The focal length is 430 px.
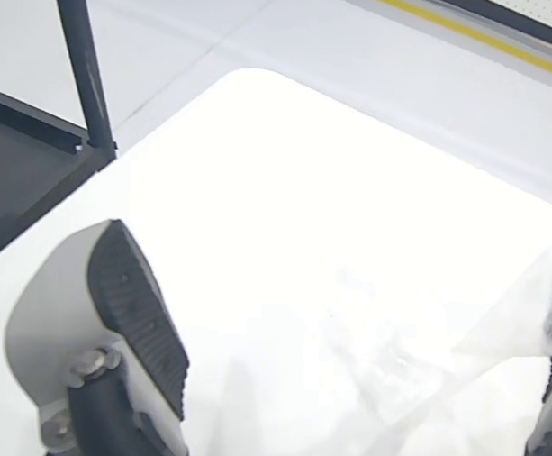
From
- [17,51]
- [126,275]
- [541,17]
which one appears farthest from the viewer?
[541,17]

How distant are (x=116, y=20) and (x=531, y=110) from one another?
58.99 inches

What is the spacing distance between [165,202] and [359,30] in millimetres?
1662

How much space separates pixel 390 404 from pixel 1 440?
16.2 cm

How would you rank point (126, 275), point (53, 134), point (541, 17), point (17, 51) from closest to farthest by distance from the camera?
point (126, 275), point (53, 134), point (17, 51), point (541, 17)

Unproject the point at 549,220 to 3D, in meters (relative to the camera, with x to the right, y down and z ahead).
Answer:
(0.198, -0.006, 0.287)

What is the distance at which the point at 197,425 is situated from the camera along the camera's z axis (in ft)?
0.614

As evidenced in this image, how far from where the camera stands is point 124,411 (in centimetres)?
8.1

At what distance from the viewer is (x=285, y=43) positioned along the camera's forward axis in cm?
152.4

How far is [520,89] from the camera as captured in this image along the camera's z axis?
160.8 cm

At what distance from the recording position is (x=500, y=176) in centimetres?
124.6

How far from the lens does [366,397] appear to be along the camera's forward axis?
0.658 ft

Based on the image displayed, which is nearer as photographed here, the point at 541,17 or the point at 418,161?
the point at 418,161

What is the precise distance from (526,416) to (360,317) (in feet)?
0.322

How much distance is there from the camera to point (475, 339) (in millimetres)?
224

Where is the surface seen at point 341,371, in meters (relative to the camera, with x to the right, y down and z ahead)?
(0.032, 0.070, 0.208)

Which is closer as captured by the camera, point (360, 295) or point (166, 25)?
point (360, 295)

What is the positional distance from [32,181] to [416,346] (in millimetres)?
475

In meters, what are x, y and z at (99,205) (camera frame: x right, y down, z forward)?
(-0.095, -0.012, 0.247)

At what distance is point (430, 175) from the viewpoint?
29.9 cm

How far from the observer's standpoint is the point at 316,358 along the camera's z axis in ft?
0.691

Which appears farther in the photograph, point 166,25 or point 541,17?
point 541,17

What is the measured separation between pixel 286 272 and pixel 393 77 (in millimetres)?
1446
